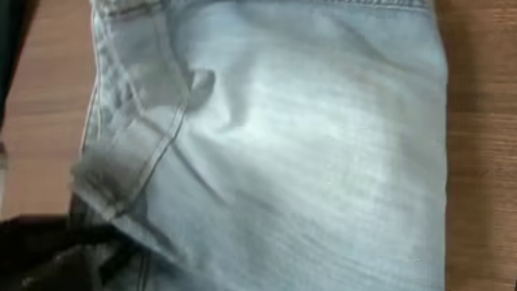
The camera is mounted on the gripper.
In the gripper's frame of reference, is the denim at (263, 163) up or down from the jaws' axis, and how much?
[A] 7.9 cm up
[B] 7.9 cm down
[B]
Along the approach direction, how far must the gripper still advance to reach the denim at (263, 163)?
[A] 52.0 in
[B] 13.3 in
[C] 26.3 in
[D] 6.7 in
[D]
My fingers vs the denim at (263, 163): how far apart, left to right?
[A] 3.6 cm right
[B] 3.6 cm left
[B]
